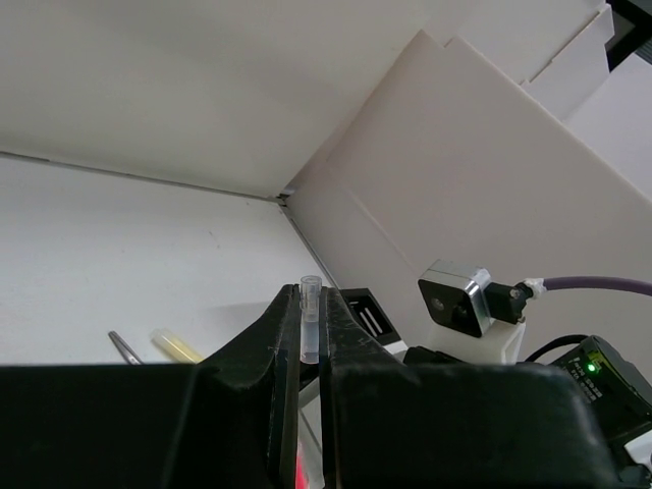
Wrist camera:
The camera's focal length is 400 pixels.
### I need to know which of pixel 527,412 and pixel 529,98 is farther from the camera.
pixel 529,98

### I need to know which of pixel 456,240 and pixel 65,299 is farther from the camera.
pixel 456,240

### I need to know which of pixel 457,189 and pixel 19,201 is farther from the camera.
pixel 457,189

### Is pixel 569,292 less than 10 in out from the lens? (Y/N)
N

